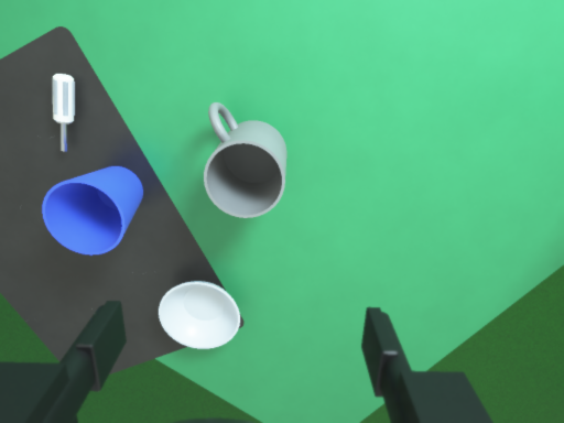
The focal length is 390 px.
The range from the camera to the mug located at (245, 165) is 490 mm.
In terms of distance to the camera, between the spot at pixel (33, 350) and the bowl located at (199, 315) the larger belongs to the spot at pixel (33, 350).
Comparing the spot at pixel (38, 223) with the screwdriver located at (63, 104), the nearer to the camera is the screwdriver located at (63, 104).
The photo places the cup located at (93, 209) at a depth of 494 mm.
